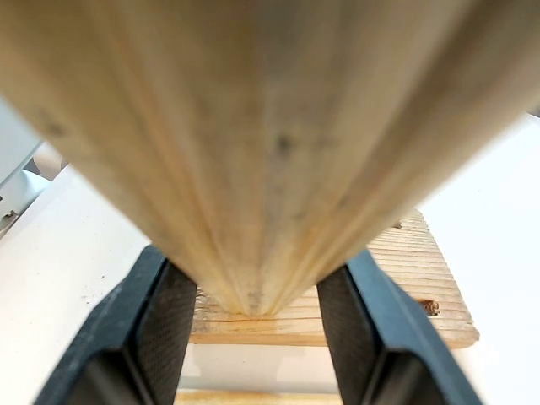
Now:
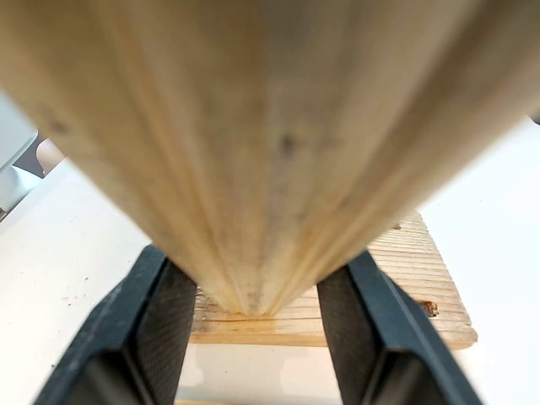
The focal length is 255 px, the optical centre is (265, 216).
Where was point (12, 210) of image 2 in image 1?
[23, 212]
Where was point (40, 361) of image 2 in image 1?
hidden
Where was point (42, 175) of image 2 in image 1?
[51, 178]
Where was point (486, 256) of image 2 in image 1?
[487, 245]
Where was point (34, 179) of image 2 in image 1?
[43, 181]
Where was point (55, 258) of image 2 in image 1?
[70, 258]
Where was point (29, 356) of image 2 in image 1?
[51, 354]
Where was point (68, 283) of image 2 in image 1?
[85, 282]
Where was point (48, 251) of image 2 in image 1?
[63, 251]
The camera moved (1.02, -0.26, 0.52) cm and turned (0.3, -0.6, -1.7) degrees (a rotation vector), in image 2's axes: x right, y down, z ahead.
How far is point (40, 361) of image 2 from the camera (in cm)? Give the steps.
Match in image 1: hidden, so can't triangulate
Depth ~ 15.3 cm
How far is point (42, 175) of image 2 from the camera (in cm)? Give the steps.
Match in image 1: (51, 178)
Lens distortion: small
Without the rotation = (51, 178) rotated by (-0.3, 0.6, 1.7) degrees = (57, 173)
Shift in x = 57 - 42 = 15 px
Pixels from centre = 57 - 265 = -208 px
Depth = (focal length * move right - pixels from centre * move ahead) / shift = (255 * 1.02 - (-208) * 0.52) / 15 = (260.1 - (-108.16)) / 15 = 368.26 / 15 = 24.6 cm
